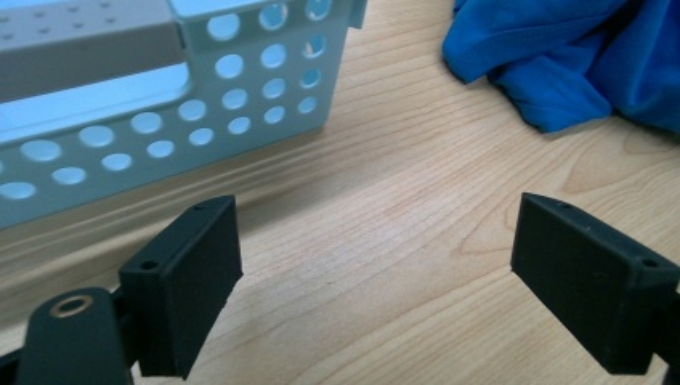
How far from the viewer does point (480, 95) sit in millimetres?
201

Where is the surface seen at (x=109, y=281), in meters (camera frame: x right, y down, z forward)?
(-0.084, 0.032, 0.126)

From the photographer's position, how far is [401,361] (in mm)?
126

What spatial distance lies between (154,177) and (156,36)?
8.0cm

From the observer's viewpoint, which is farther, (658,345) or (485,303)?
(485,303)

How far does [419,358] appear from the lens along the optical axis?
127 mm

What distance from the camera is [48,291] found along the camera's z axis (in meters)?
0.12

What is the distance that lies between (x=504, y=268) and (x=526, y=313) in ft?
0.06

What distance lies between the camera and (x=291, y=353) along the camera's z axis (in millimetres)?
123

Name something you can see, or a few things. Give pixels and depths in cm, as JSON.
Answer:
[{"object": "basket wall", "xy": [159, 121], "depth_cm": 11.9}, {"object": "cloth", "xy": [560, 64], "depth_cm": 18.4}]

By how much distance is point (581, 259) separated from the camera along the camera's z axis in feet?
0.24

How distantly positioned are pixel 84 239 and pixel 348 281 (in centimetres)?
10.3

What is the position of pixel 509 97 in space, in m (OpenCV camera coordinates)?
(0.099, -0.056, 0.203)

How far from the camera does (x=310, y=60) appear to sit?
0.13m

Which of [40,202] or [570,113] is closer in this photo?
[40,202]

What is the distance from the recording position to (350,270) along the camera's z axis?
14.0 cm

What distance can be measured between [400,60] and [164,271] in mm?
184

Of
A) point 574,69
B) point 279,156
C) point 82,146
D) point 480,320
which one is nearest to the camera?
point 82,146
